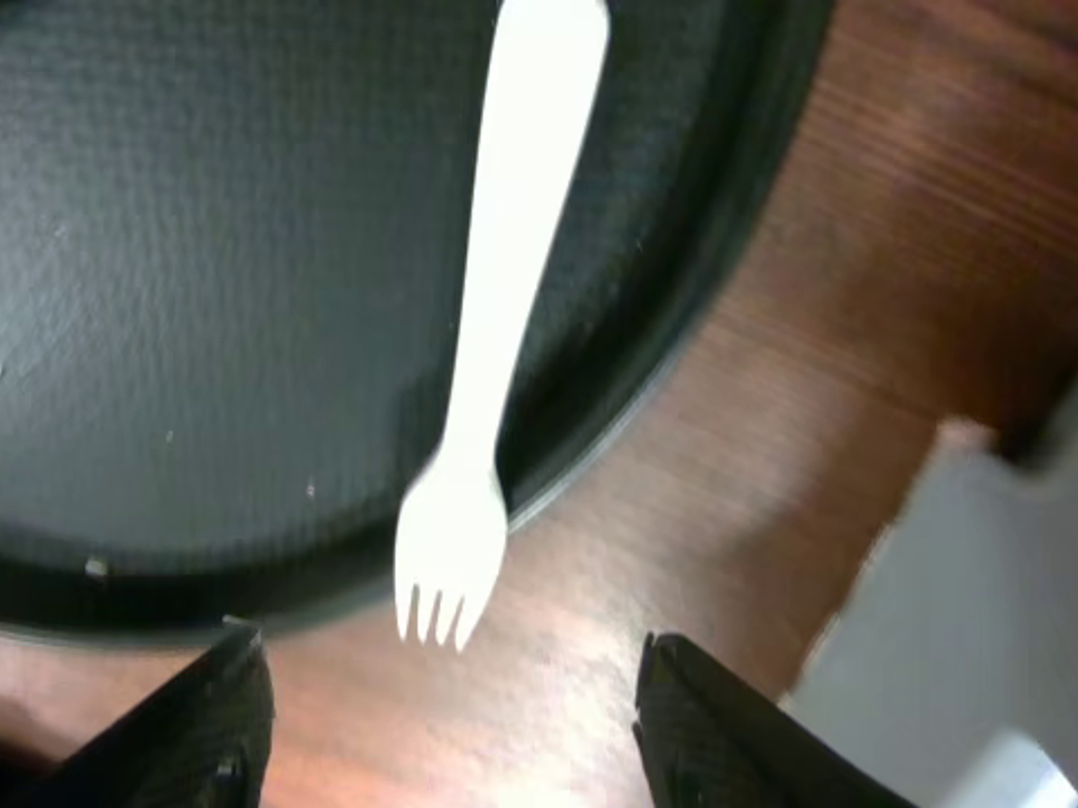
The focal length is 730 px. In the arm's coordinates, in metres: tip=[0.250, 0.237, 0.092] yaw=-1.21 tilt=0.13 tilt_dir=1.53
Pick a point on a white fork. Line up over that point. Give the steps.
White fork: at (549, 41)
Going straight down, the gripper lands at: (502, 405)
Offset right in the image: about 0.007 m
Offset up in the image: about 0.082 m
Image right, in the arm's axes = (cos(yaw), sin(yaw)) = (cos(-1.21), sin(-1.21)) = (0.353, -0.936)
Image up, in the arm's axes = (-sin(yaw), cos(yaw)) = (0.936, 0.353)
Move = offset right * image right + offset up * image up = 0.007 * (0.353, -0.936) + 0.082 * (0.936, 0.353) = (0.079, 0.022) m
Goal = tip + move = (0.250, 0.237) + (0.079, 0.022) = (0.329, 0.259) m
Distance to move = sqrt(0.079^2 + 0.022^2) = 0.082 m
Lined up before the move (within 0.02 m)? 0.082 >= 0.02, so no
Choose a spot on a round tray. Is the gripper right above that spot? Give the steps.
Round tray: at (106, 203)
Going straight down, the gripper lands at: (502, 405)
Offset right in the image: about -0.100 m
Offset up in the image: about 0.047 m
Image right, in the arm's axes = (cos(yaw), sin(yaw)) = (cos(-1.21), sin(-1.21)) = (0.353, -0.936)
Image up, in the arm's axes = (-sin(yaw), cos(yaw)) = (0.936, 0.353)
Move = offset right * image right + offset up * image up = -0.100 * (0.353, -0.936) + 0.047 * (0.936, 0.353) = (0.009, 0.110) m
Goal = tip + move = (0.250, 0.237) + (0.009, 0.110) = (0.259, 0.347) m
Distance to move = sqrt(0.009^2 + 0.110^2) = 0.110 m
Lined up (within 0.02 m)? 0.110 >= 0.02, so no
